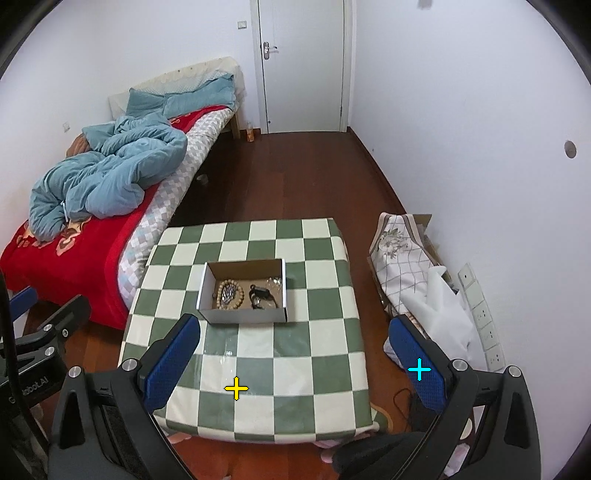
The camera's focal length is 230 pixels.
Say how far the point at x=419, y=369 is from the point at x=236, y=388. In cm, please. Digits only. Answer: 40.9
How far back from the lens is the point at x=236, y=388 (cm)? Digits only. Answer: 37.7
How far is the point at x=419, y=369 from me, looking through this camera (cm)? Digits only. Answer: 7.6
